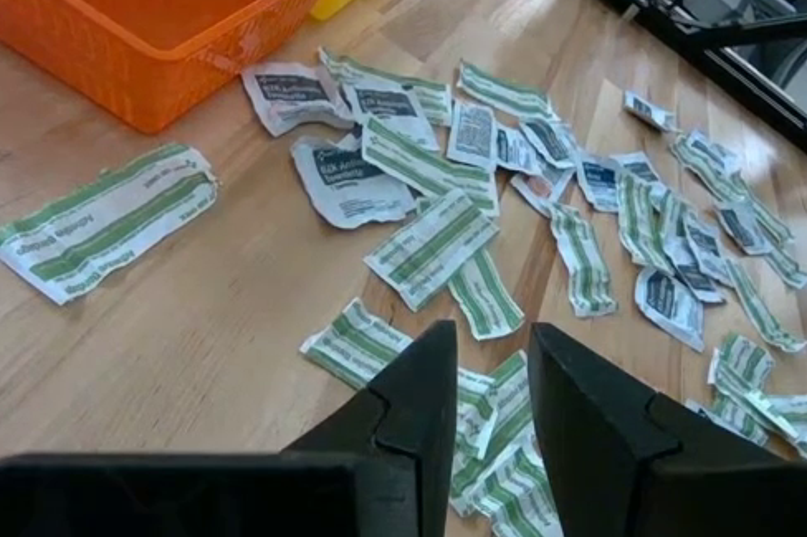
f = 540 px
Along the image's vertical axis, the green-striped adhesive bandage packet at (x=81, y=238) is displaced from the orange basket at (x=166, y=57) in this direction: down.
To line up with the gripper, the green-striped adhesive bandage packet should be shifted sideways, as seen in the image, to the right.
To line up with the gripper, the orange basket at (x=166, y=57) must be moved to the right in this image.
